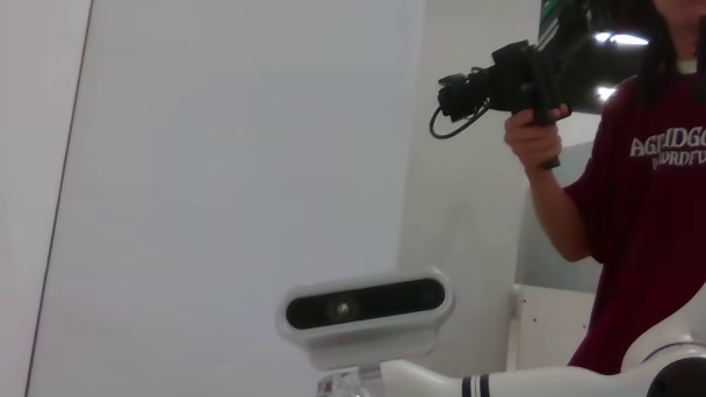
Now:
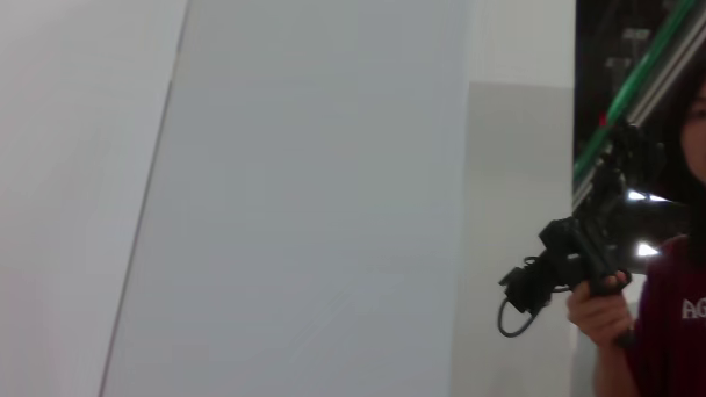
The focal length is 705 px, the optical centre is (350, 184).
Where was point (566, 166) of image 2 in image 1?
[535, 5]
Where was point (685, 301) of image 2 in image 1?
[635, 139]
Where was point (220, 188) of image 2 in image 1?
[169, 19]
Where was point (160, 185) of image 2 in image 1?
[106, 14]
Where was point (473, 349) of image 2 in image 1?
[432, 186]
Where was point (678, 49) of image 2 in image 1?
out of view
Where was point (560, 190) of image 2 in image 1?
[527, 29]
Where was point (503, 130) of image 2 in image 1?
out of view
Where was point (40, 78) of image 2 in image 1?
out of view
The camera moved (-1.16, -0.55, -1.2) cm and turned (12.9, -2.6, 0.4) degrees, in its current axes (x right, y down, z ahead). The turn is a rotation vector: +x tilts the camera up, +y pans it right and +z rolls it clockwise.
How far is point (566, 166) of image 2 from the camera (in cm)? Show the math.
Same point in image 1: (535, 5)
Lens distortion: small
Without the rotation = (535, 5) rotated by (-12.9, 2.6, -0.4) degrees = (563, 165)
Parallax in x = 563 - 566 = -3 px, too small to triangulate
Depth ≈ 208.8 cm
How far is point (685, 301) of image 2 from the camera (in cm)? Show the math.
Same point in image 1: (635, 139)
Lens distortion: small
Without the rotation = (635, 139) rotated by (-12.9, 2.6, -0.4) degrees = (677, 297)
Parallax in x = 677 - 685 = -8 px, too small to triangulate
Depth ≈ 116.8 cm
